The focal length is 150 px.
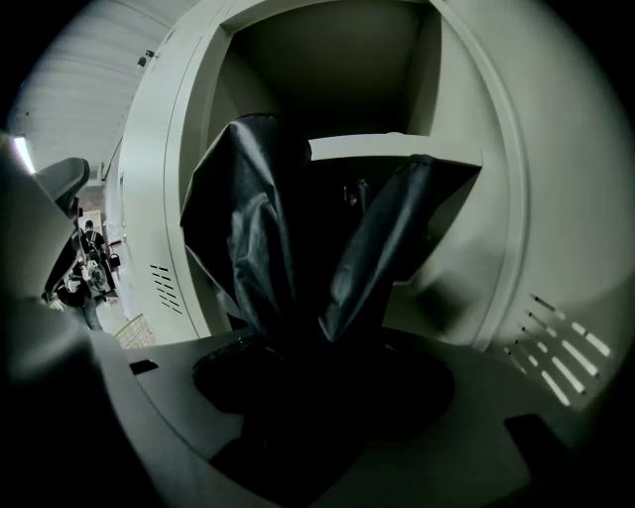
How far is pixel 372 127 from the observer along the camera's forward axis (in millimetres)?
346
